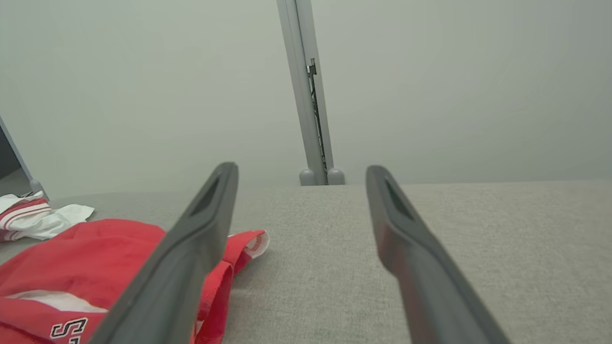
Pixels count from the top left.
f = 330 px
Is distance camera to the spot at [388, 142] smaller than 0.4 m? no
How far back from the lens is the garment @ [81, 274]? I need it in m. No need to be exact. 0.26
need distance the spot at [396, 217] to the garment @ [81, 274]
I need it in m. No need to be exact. 0.28
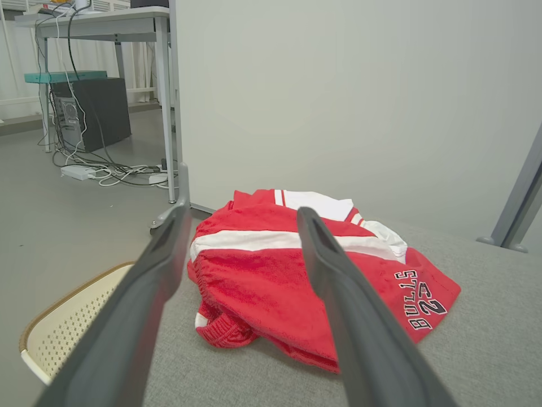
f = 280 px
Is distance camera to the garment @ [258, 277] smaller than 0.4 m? yes
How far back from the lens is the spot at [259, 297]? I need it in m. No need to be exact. 0.25
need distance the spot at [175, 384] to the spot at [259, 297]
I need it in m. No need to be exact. 0.10
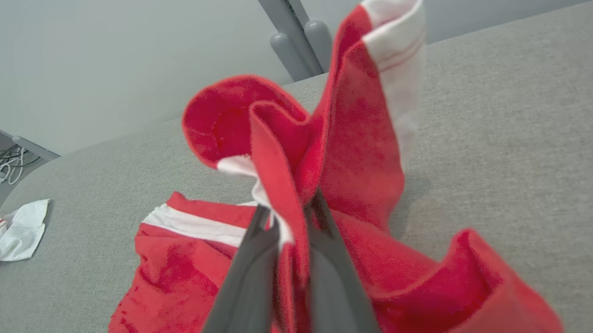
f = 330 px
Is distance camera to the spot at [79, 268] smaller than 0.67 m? yes
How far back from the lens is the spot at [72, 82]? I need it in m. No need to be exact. 0.76
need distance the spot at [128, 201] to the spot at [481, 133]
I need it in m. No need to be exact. 0.34
